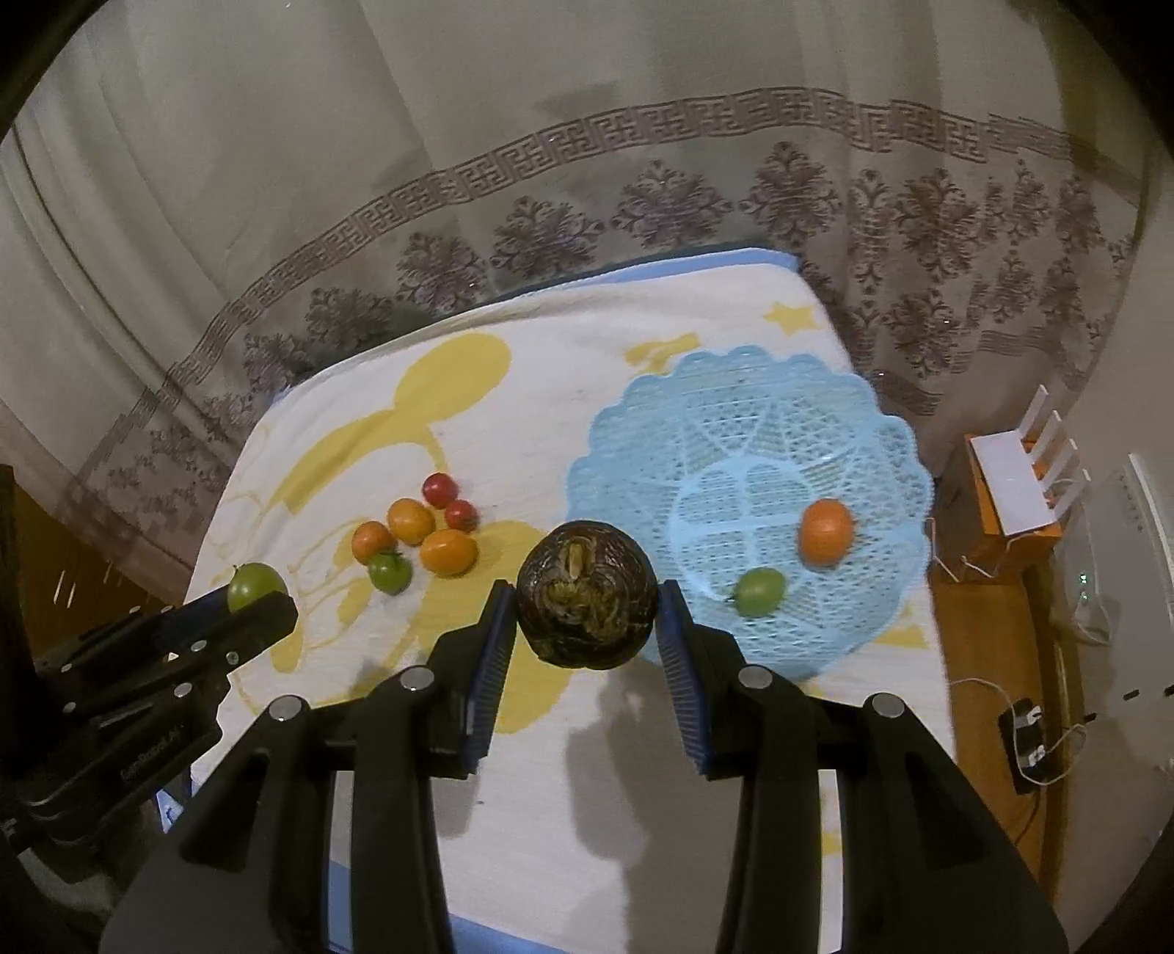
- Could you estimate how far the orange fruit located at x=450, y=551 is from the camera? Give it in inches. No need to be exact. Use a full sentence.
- The camera sees the orange fruit located at x=450, y=551 at a depth of 13 in.
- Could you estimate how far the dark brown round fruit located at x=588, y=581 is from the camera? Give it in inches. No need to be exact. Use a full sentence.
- The camera sees the dark brown round fruit located at x=588, y=581 at a depth of 4 in.
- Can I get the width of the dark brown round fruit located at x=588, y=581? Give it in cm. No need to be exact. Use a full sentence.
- To grasp the dark brown round fruit located at x=588, y=581, the gripper must open about 4 cm.
